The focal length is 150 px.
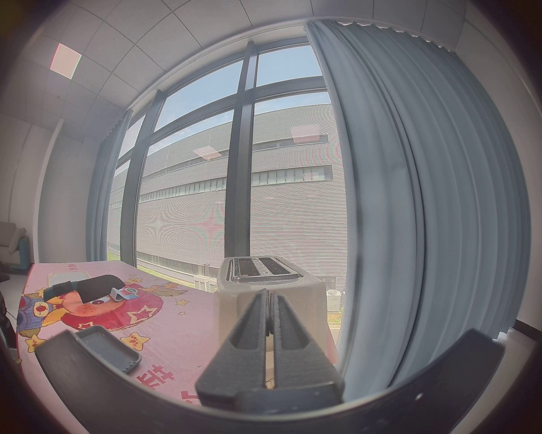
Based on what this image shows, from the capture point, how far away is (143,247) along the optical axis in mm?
1078

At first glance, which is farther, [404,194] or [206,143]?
[206,143]

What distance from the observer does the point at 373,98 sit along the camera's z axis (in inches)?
15.47

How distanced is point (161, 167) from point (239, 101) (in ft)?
2.794

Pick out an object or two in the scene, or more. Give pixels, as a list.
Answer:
- toaster [262, 279]

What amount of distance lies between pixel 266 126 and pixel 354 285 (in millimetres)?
883

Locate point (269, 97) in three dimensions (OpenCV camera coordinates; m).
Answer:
(-0.008, -0.750, 0.764)

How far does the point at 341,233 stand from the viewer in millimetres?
631

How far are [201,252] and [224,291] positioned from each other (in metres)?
0.838

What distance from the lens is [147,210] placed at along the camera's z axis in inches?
42.45

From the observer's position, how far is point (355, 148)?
17.93 inches

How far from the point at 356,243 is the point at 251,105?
984mm

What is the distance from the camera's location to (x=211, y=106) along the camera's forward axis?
88.1 centimetres

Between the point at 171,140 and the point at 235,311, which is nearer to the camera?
the point at 235,311

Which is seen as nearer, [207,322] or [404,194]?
[207,322]

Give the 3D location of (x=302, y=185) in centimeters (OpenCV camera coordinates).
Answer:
(15.7, -15.5, 69.4)

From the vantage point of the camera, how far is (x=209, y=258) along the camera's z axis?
0.819 metres

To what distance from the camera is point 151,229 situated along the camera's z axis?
103.5 cm
